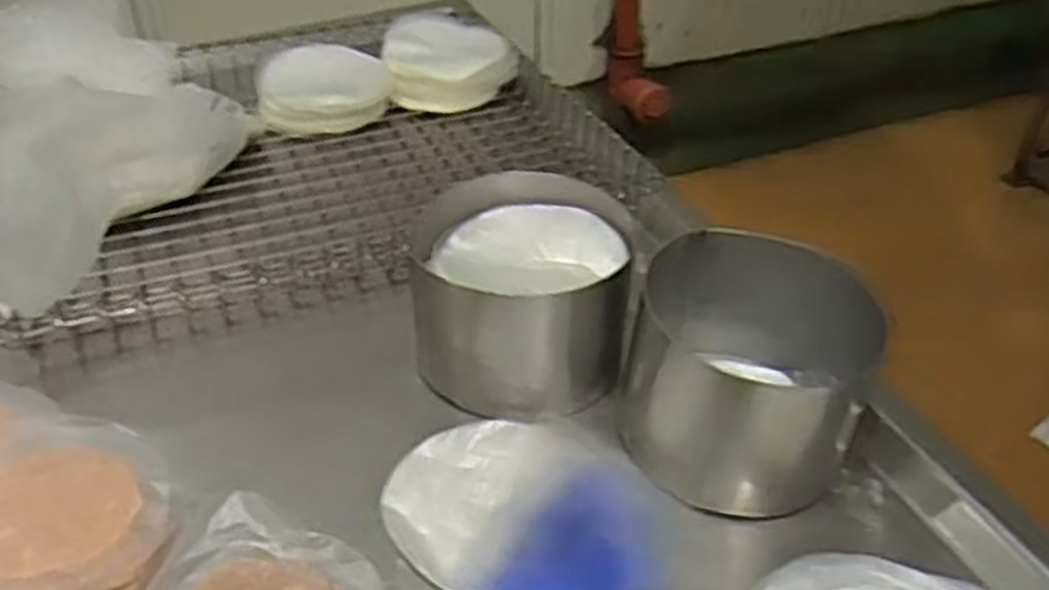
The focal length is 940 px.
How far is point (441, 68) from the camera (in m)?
0.970
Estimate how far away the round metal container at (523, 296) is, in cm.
63.8
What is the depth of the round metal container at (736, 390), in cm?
57.9
